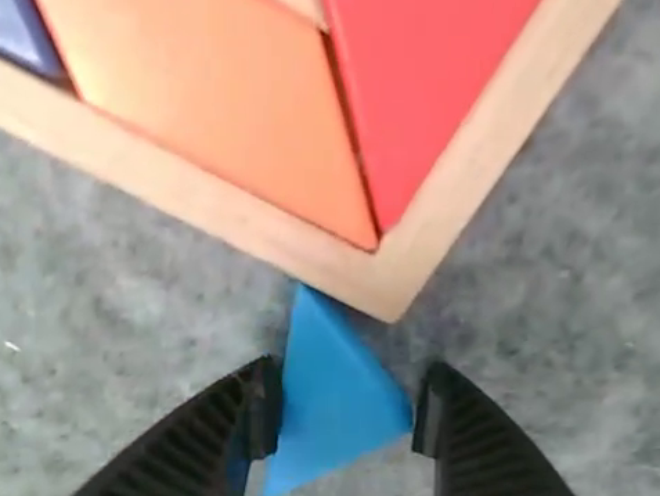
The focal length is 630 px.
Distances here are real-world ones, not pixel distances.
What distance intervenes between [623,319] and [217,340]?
7.5cm

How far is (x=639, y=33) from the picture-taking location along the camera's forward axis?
0.323ft

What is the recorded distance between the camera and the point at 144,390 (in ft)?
0.391

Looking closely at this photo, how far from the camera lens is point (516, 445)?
99 mm

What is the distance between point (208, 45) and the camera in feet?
0.284

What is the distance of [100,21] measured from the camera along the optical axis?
8.6 cm

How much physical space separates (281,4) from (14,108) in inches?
1.63

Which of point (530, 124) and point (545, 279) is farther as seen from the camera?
point (545, 279)

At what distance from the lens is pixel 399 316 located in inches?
4.14

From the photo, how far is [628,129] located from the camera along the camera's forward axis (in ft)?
0.341

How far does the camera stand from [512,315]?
11.6 cm

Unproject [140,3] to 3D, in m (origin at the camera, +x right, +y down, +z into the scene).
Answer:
(-0.025, -0.033, 0.085)

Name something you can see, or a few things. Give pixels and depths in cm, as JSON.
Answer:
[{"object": "tray", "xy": [220, 212], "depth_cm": 9.7}, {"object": "light blue triangle", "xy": [336, 412], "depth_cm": 10.8}]

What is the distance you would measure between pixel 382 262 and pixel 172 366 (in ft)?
0.152

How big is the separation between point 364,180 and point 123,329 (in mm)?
53

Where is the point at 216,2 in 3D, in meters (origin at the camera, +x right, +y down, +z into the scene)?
(-0.015, -0.033, 0.084)

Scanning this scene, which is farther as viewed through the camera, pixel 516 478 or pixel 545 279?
pixel 545 279
